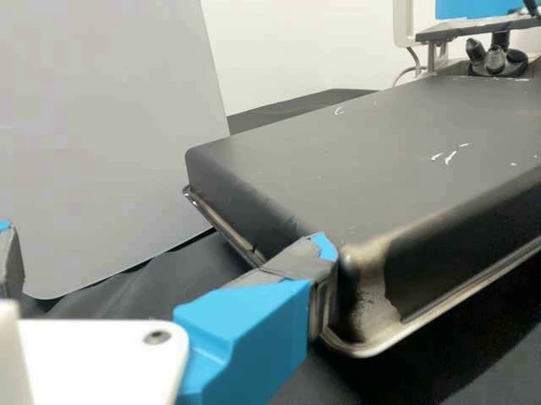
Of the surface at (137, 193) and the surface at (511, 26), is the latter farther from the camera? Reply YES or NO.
YES.
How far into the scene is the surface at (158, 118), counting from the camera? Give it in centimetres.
38.0 cm.
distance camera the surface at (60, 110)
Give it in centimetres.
I'd estimate 33.3 cm.
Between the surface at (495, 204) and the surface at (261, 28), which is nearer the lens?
The closer one is the surface at (495, 204).
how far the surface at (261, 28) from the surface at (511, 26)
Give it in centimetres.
Estimated: 96.1 cm.
